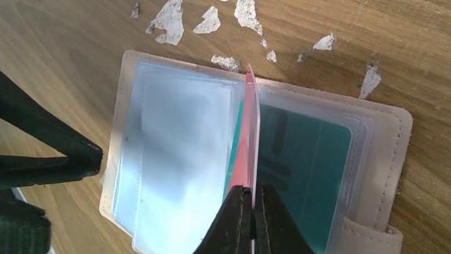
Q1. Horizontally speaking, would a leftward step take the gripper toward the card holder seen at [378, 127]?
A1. nope

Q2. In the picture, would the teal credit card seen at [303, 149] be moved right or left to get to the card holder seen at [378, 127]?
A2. right

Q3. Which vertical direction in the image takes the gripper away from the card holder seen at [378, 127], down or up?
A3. down

